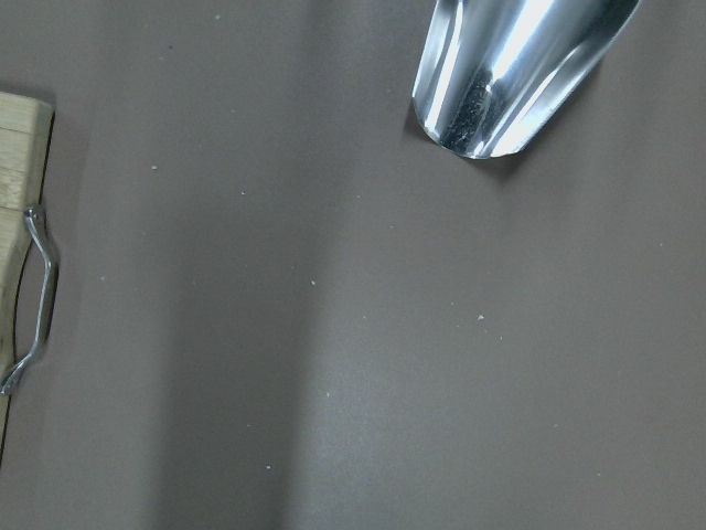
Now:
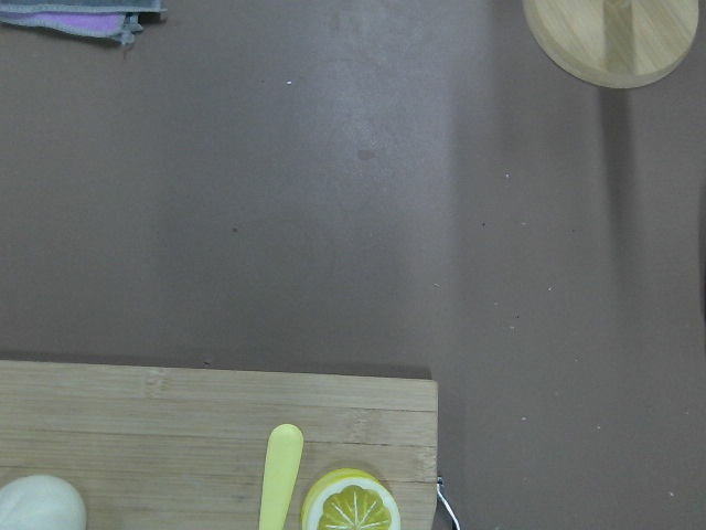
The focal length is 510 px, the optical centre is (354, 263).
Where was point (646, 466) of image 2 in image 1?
[290, 246]
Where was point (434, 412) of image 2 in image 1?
[27, 133]
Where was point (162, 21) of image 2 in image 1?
out of view
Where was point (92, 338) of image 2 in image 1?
out of view
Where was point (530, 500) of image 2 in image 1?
[145, 256]
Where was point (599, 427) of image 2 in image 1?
[243, 193]
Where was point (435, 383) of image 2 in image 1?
[36, 102]
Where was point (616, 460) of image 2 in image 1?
[254, 233]
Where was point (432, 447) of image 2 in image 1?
[20, 172]
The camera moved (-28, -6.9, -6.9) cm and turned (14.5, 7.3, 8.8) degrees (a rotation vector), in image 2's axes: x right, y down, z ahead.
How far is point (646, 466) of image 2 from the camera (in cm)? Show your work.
In image 1: (290, 246)
Lens distortion: small
Corrected for the turn = (290, 246) rotated by (-14.5, -7.3, -8.8) degrees = (228, 394)
Disparity in x = 228 - 646 = -418 px
Pixels from centre = 228 - 354 = -126 px
Depth = (focal length * move right - pixels from centre * move ahead) / disparity = (510 * (-28) - (-126) * (-6.9)) / (-418) = (-14280 - 869.4) / (-418) = -15149.4 / (-418) = 36.2 cm
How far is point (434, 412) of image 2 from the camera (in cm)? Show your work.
In image 1: (27, 133)
Lens distortion: small
Corrected for the turn = (27, 133) rotated by (-14.5, -7.3, -8.8) degrees = (-73, 319)
Disparity in x = -73 - 434 = -507 px
Pixels from centre = -73 - 354 = -427 px
Depth = (focal length * move right - pixels from centre * move ahead) / disparity = (510 * (-28) - (-427) * (-6.9)) / (-507) = (-14280 - 2946.3) / (-507) = -17226.3 / (-507) = 34.0 cm
